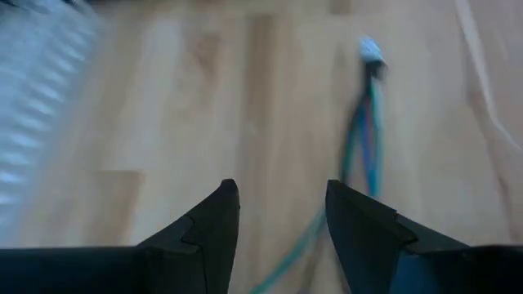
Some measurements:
Going 2.4 inches along the direction the fingers point: short of the small white plug located at [369, 49] still?
yes
What's the gripper-frame vertical offset between the gripper's line and the small white plug located at [369, 49]?
2.2 inches up
How far should the hand move laterally to line up with the small white plug located at [369, 49]?
2.8 inches right
